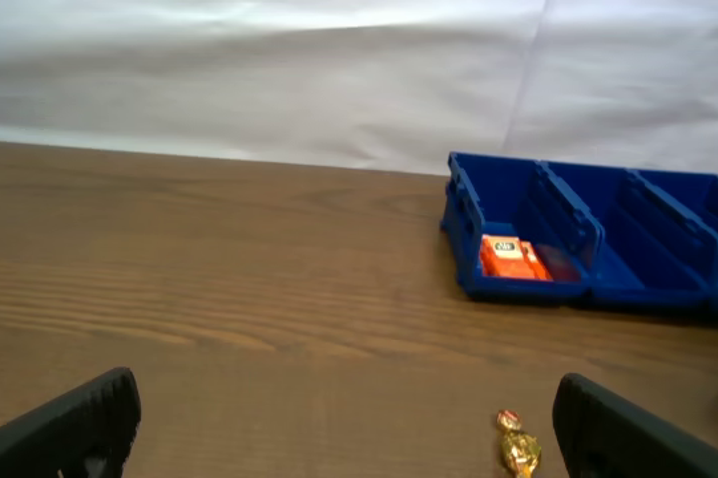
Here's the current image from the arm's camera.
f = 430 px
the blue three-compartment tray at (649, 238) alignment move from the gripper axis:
Right: 283 millimeters, then down: 110 millimeters
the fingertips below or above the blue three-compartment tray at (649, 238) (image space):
Below
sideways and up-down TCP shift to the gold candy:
Right: 100 millimeters, then down: 146 millimeters
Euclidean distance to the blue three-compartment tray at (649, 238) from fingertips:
442 millimeters
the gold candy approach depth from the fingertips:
107 millimeters
